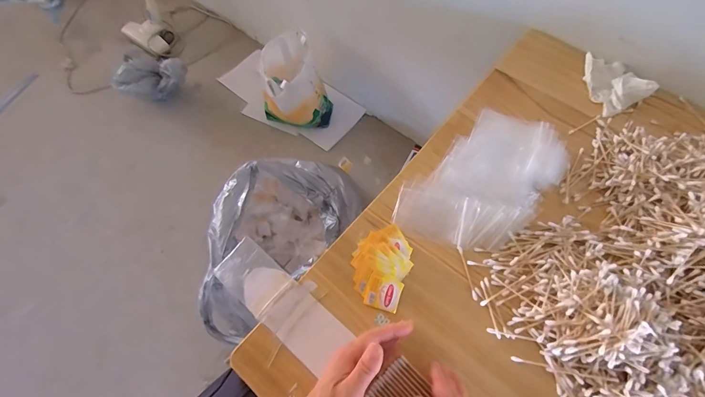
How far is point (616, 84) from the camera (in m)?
0.60
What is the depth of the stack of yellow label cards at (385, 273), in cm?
48.0
